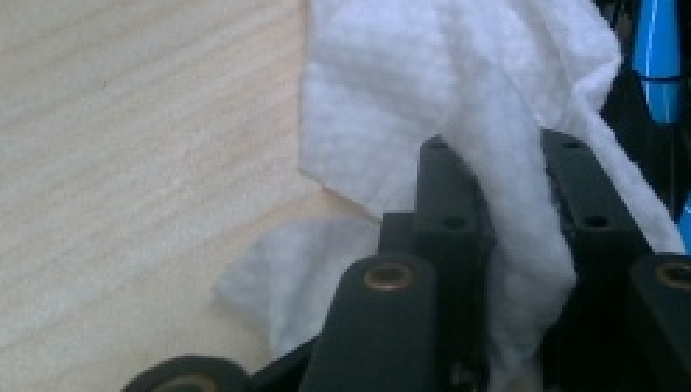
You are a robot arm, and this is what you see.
- closer to viewer the surface at (x=678, y=54) vs the surface at (x=524, y=222): the surface at (x=524, y=222)
- the crumpled white wipe at (x=451, y=71) distance from the surface at (x=521, y=376): 5 cm
- the surface at (x=384, y=233) distance from lens: 8 cm
- camera-to-crumpled white wipe at (x=451, y=71) distance: 9 cm
- the surface at (x=488, y=256) distance from the surface at (x=678, y=54): 6 cm
- farther-by the surface at (x=149, y=26) vs the surface at (x=521, y=376): 3 cm
